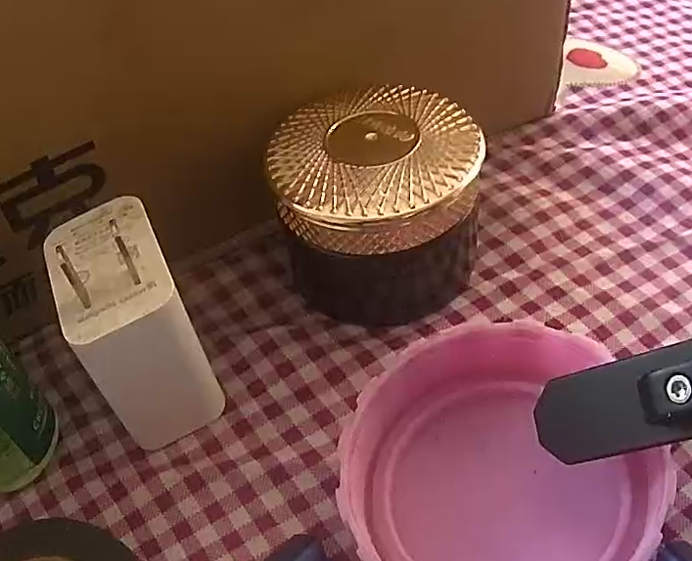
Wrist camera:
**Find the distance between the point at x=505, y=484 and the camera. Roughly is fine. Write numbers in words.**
One hundred forty-six millimetres.

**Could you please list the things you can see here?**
I can see a cardboard box, a white charger, a jar with a gold lid, a round pink container, part of a green object and a checkered cloth.

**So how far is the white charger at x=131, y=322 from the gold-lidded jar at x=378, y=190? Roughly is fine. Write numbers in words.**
Sixty-five millimetres.

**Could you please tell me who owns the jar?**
I'm sorry, but I can't tell who owns the jar from a photo.

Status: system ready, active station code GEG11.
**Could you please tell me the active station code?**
It is GEG11.

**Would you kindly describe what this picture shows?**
The picture shows several household items resting on a checkered tablecloth in front of a cardboard box, with dark gripper parts at the edge of the view.

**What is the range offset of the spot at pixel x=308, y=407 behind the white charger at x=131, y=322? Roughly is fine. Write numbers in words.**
Thirty-three millimetres.

